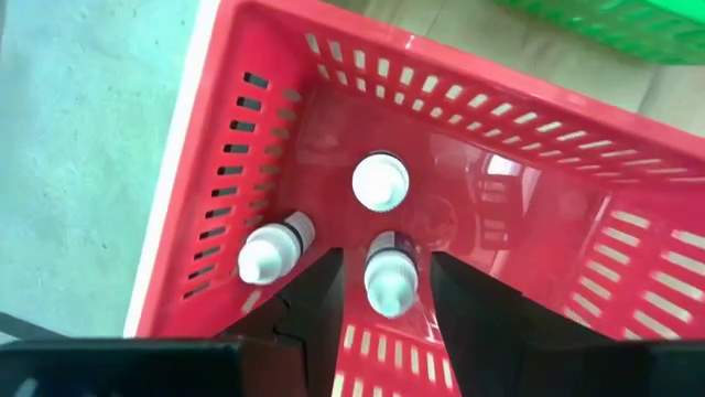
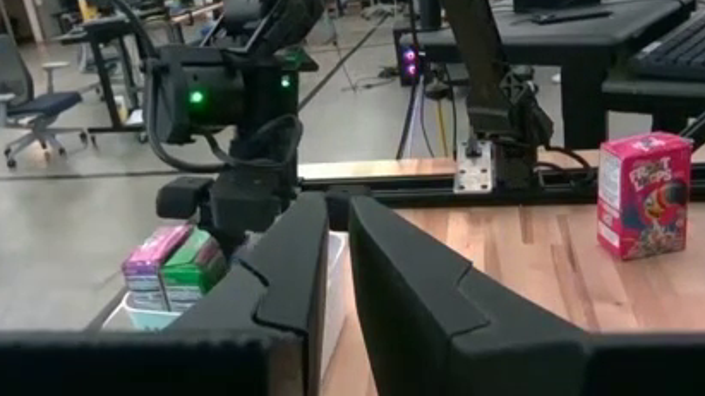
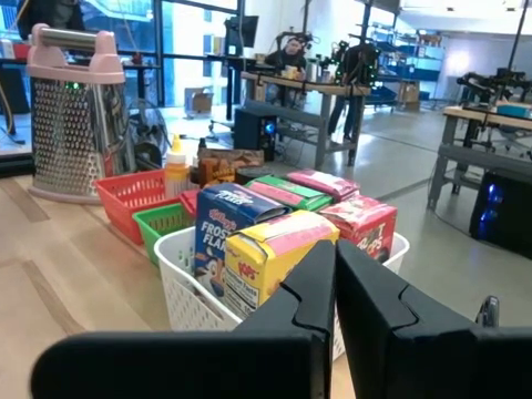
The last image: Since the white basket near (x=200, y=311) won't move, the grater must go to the right in the image to meet it.
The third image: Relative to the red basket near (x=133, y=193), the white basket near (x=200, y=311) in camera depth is closer.
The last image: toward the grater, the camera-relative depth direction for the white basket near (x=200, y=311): farther
